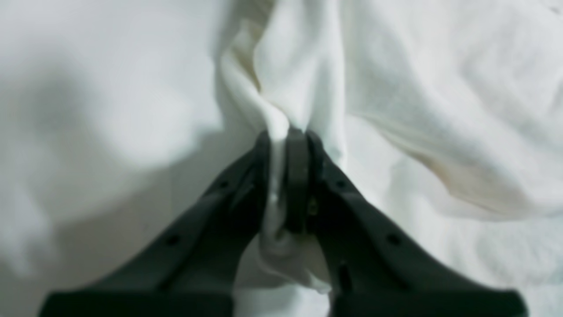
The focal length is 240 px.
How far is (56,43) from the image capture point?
103 mm

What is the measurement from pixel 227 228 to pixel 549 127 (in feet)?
0.655

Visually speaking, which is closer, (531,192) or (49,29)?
(49,29)

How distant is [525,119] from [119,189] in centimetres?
22.4

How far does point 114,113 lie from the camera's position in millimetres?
103

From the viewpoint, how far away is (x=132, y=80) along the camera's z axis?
0.349 ft

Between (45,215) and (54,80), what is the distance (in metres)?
0.056

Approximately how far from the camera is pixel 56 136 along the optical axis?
0.319 ft

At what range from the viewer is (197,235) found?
0.062 metres

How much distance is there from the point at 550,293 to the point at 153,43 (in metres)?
0.259

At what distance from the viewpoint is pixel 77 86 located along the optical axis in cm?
10.2

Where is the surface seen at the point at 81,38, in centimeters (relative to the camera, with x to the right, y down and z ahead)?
(-9.2, -5.5, 10.6)

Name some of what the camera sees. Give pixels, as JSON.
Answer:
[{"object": "T-shirt", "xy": [439, 97]}]

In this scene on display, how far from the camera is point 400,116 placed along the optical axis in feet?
0.431

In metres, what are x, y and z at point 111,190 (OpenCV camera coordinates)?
(-0.073, 0.012, 0.099)

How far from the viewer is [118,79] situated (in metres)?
0.105
